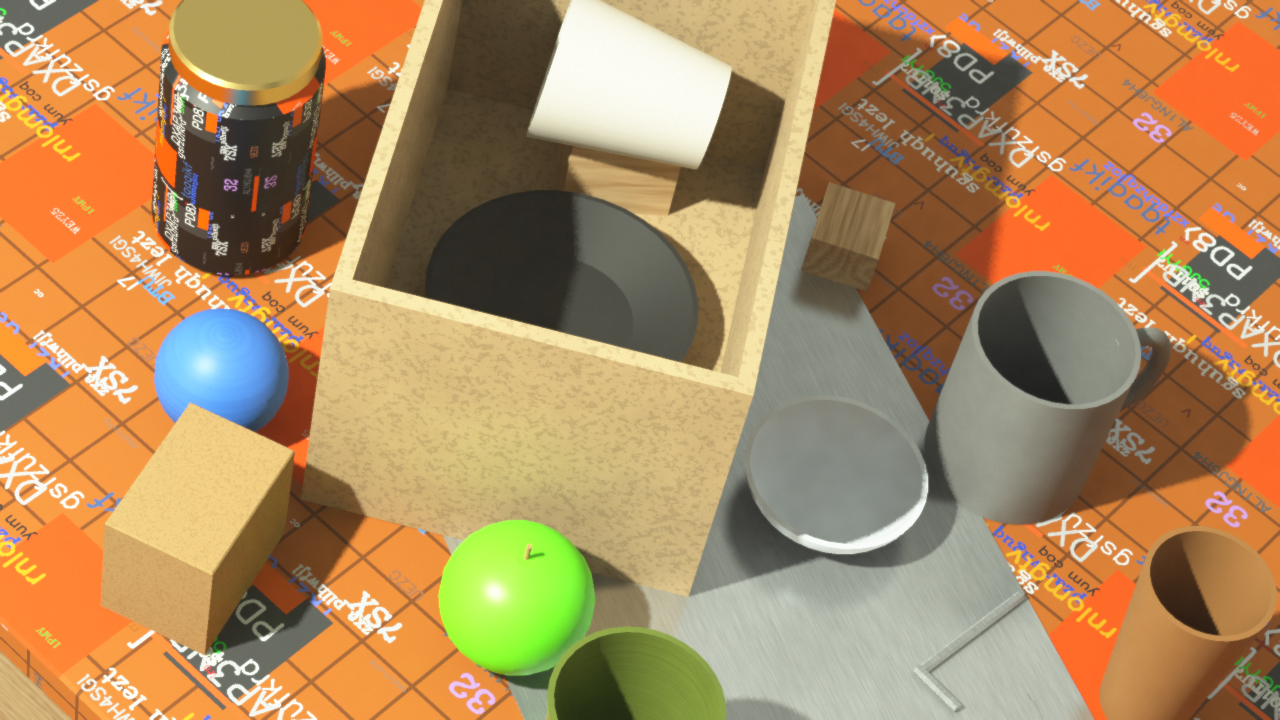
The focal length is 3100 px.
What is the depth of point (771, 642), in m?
1.547
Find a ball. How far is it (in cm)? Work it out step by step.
Position in the image: (222, 368)
Opposite edges: (155, 360), (288, 375)
Size in pixels = √((288 - 155)² + (375 - 360)²) = 134 px
Real size ≈ 6.6 cm
Depth = focal length × real size / size in pixels = 3100 × 6.6 / 134 = 152.7 cm
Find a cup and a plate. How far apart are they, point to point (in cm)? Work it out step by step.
Cup: at (1203, 599), depth ≈ 152.7 cm
Plate: at (569, 271), depth ≈ 165.7 cm
Offset in the image plane ≈ 35.6 cm
Depth offset = 165.7 - 152.7 = 13.0 cm
Distance = √(offset in the image plane² + depth offset²) = √(35.6² + 13.0²) = 37.9 cm
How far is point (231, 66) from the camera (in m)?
1.522
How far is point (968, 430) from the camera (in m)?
1.581
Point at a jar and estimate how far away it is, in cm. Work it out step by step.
Position in the image: (237, 132)
Opposite edges: (156, 130), (316, 140)
Size in pixels = √((316 - 156)² + (140 - 130)²) = 160 px
Real size ≈ 8.1 cm
Depth = focal length × real size / size in pixels = 3100 × 8.1 / 160 = 156.9 cm
